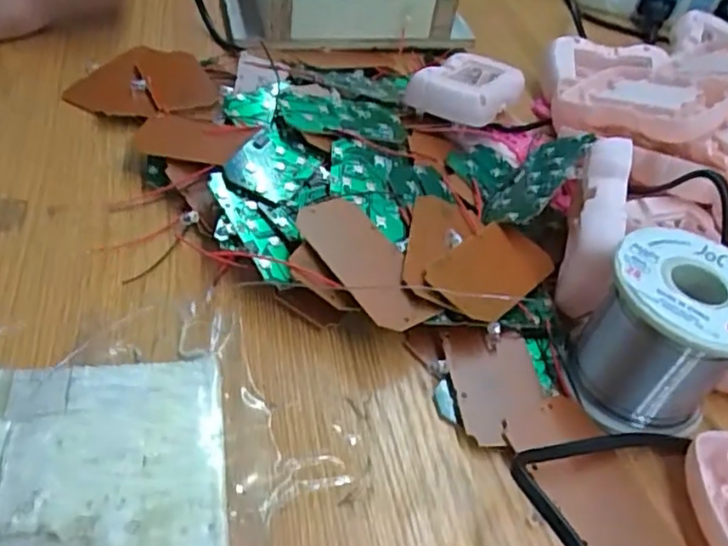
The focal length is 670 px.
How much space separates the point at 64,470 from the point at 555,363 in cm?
20.0

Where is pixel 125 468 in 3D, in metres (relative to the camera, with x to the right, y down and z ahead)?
(-0.083, 0.068, 0.228)

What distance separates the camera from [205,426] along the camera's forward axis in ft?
0.805

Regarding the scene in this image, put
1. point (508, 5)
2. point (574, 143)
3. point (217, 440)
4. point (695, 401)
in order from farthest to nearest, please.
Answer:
point (508, 5) → point (574, 143) → point (695, 401) → point (217, 440)

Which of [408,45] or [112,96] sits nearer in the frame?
[112,96]

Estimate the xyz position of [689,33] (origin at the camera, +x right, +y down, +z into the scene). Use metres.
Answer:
(0.246, -0.182, 0.520)

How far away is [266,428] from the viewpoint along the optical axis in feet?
0.842

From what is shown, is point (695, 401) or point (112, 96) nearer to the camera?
point (695, 401)

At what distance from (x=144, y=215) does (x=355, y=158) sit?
0.366ft

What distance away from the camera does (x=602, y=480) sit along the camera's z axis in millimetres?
259

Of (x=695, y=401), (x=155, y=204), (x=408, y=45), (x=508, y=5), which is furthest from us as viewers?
(x=508, y=5)

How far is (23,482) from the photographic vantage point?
8.61 inches

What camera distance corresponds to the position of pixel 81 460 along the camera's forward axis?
22.7cm

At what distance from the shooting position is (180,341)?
0.905ft

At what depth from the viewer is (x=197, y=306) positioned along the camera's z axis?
29.2 cm

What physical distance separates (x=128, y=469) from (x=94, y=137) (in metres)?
0.218

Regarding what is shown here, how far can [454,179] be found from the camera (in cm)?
37.2

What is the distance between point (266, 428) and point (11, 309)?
12.3 cm

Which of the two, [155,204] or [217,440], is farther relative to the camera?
[155,204]

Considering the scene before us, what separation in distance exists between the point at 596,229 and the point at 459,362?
83 mm

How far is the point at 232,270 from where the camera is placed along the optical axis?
30.2 centimetres

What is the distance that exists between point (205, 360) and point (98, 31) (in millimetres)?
302

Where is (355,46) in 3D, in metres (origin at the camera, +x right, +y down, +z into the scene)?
(-0.007, -0.169, 0.495)
